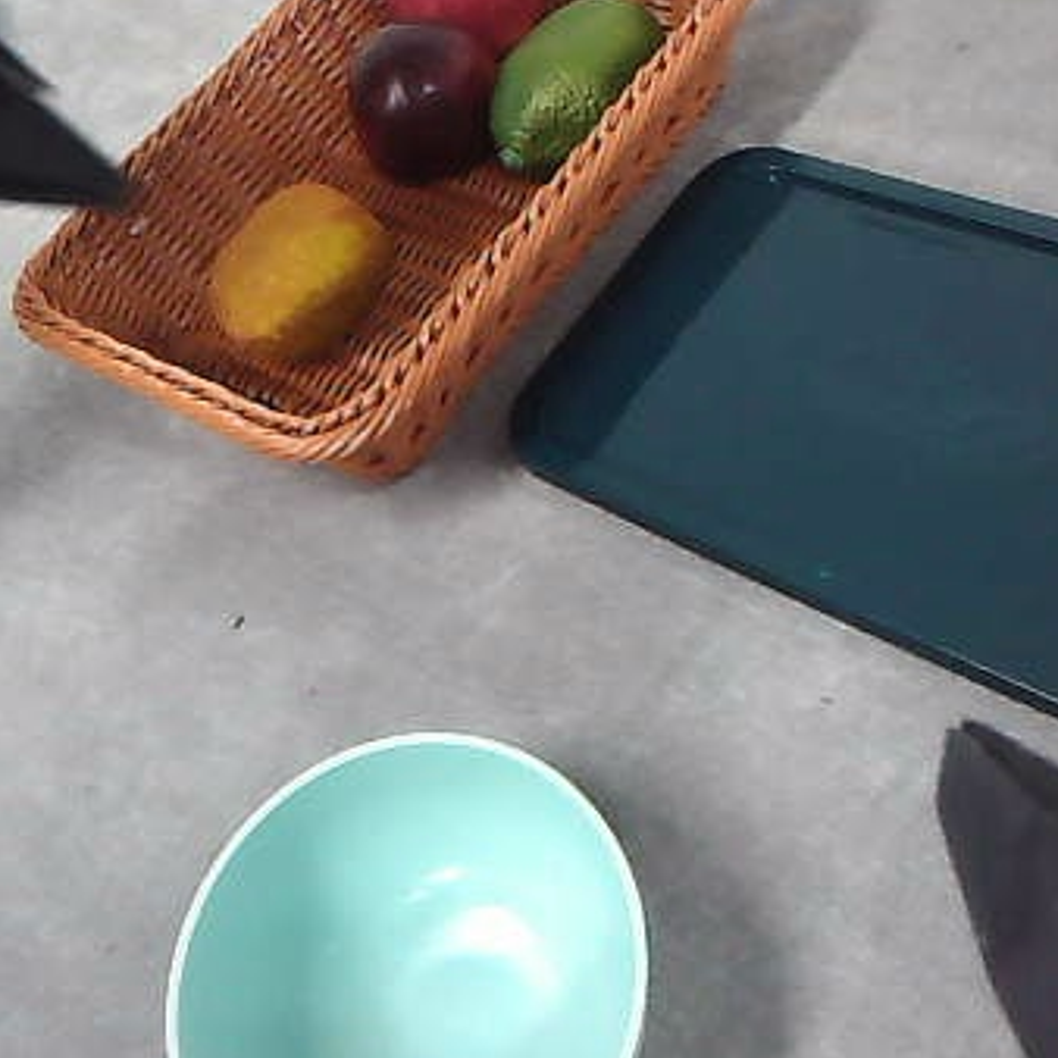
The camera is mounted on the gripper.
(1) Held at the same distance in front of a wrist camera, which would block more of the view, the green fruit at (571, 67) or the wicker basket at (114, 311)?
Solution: the wicker basket
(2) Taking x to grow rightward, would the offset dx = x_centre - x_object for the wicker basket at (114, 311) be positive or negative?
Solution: positive
